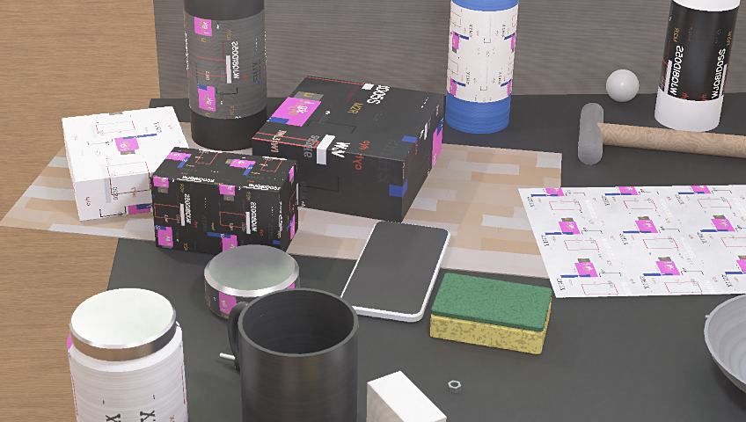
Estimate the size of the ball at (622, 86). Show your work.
True size ≈ 3.8 cm
Opposite edges: (622, 69), (622, 101)
Size in pixels = 101 - 69 = 32 px
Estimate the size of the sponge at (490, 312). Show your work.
True size ≈ 9.9 cm
Opposite edges: (433, 303), (547, 322)
Size in pixels = √((547 - 433)² + (322 - 303)²) = 116 px
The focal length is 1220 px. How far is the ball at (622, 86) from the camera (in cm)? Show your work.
Depth = focal length · true size / size in pixels = 1220 · 3.8 / 32 = 144.9 cm
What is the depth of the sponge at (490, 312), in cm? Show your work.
Depth = focal length · true size / size in pixels = 1220 · 9.9 / 116 = 104.1 cm
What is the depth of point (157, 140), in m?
1.285
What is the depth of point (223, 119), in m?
1.348
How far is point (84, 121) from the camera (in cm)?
132.1
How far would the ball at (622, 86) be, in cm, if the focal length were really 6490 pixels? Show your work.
Depth = focal length · true size / size in pixels = 6490 · 3.8 / 32 = 770.7 cm
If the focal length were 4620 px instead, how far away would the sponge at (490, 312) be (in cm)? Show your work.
Depth = focal length · true size / size in pixels = 4620 · 9.9 / 116 = 394.3 cm
